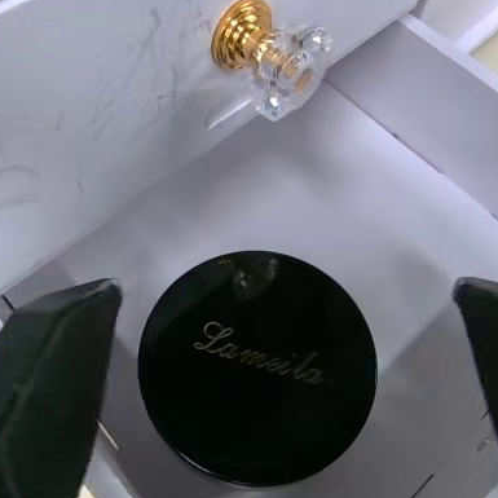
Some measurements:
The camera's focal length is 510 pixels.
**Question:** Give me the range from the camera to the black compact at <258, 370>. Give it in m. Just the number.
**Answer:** 0.104

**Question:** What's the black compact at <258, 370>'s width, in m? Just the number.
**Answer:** 0.050

